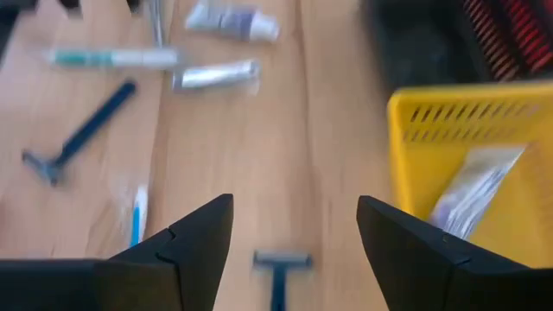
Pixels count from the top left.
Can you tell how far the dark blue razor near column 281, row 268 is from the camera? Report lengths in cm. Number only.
19.6

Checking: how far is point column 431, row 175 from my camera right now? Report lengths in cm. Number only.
20.5

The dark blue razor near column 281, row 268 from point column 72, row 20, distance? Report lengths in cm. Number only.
35.4

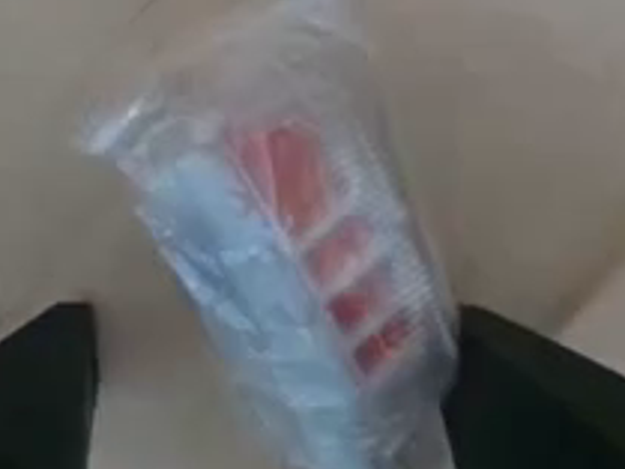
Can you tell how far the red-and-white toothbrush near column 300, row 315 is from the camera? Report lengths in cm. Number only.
9.7

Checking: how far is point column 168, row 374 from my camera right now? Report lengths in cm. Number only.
10.6

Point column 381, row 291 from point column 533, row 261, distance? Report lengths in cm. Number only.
2.0

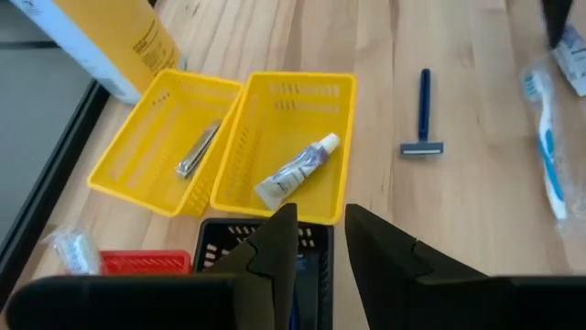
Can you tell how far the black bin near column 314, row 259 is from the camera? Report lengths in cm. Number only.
27.2

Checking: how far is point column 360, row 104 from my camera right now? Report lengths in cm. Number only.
34.3

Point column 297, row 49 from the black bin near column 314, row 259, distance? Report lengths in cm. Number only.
27.6

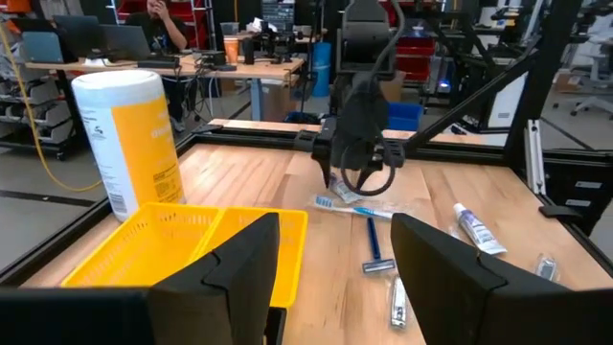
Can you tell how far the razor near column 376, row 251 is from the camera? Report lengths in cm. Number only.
42.1

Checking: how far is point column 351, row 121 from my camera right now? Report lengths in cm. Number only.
39.6

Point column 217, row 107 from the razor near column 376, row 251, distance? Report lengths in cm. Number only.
361.8

